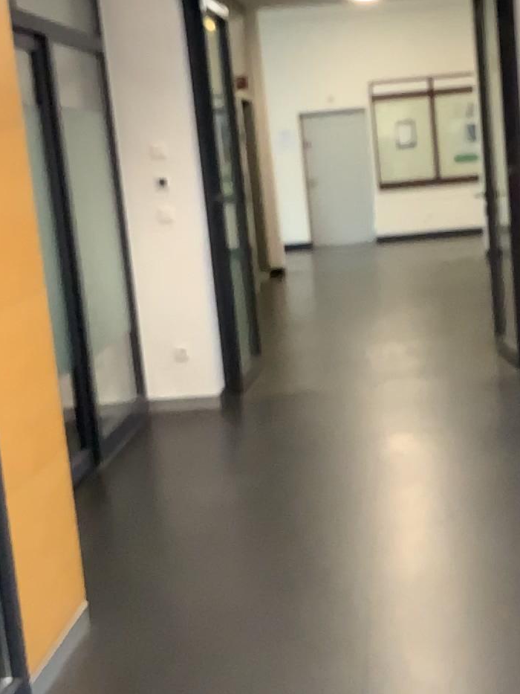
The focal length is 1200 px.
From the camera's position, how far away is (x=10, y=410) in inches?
134

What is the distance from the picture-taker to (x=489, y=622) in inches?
138

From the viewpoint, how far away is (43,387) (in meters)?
3.66

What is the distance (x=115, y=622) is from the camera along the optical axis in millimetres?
3904

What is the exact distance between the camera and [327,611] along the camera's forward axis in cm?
375

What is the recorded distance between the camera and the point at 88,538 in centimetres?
476

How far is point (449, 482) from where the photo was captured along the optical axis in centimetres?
495
